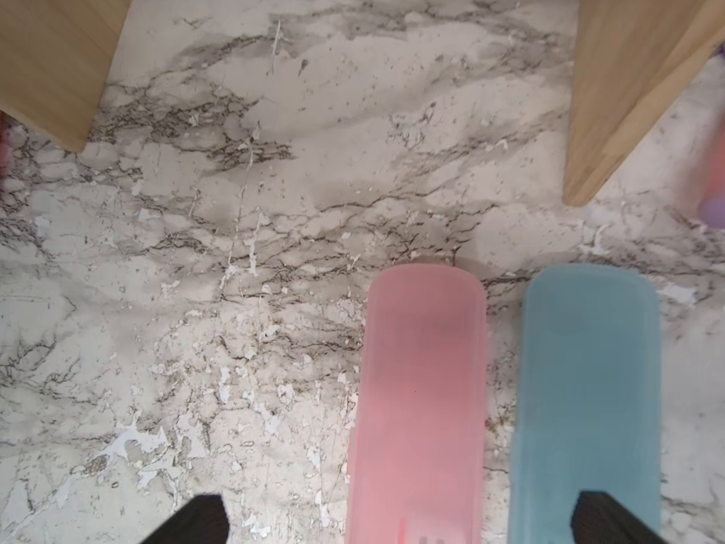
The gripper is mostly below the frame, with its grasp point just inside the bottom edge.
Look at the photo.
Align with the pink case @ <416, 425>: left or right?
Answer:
right
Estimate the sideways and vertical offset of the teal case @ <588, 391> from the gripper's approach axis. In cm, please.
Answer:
right by 11.4 / down by 5.1
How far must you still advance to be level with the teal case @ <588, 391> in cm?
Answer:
11.2
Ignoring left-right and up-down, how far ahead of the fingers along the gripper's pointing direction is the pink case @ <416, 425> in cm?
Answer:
11.1
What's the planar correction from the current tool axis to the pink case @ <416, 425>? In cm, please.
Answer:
right by 1.5 / down by 7.4
